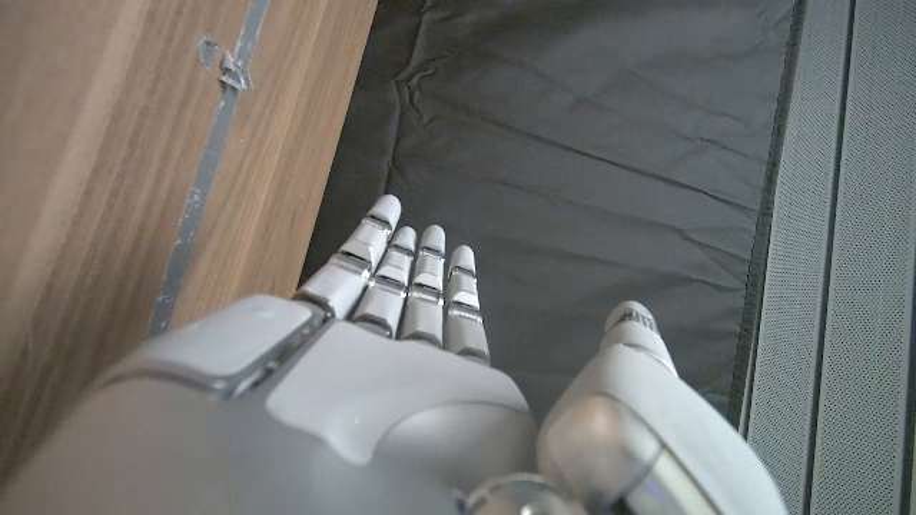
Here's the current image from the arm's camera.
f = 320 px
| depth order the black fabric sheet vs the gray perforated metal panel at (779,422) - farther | The gray perforated metal panel |
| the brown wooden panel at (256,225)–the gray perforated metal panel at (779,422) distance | 1.601 m |
